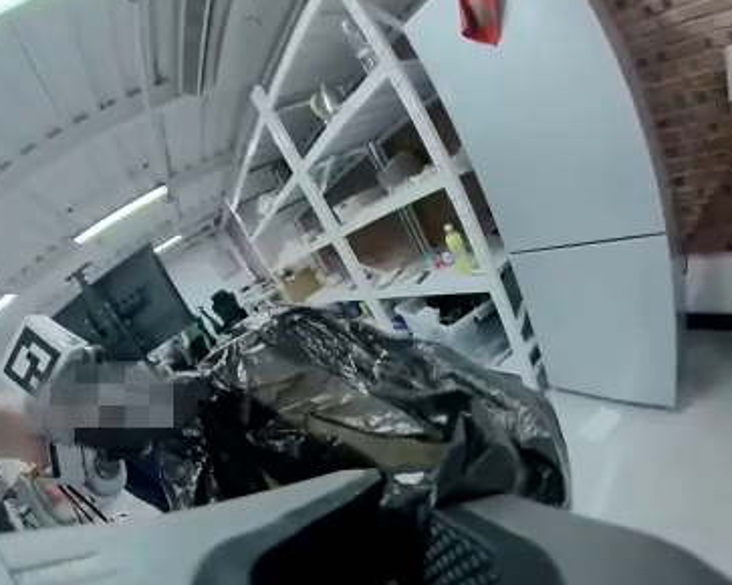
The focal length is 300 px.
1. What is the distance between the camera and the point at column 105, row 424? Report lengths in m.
0.213
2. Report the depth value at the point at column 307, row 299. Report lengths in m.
3.019
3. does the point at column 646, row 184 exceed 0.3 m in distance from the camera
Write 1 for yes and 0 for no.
1
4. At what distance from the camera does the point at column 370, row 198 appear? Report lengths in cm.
209.4
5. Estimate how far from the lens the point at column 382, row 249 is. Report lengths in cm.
265.2
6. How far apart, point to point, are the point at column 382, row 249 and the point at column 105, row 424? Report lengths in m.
2.517
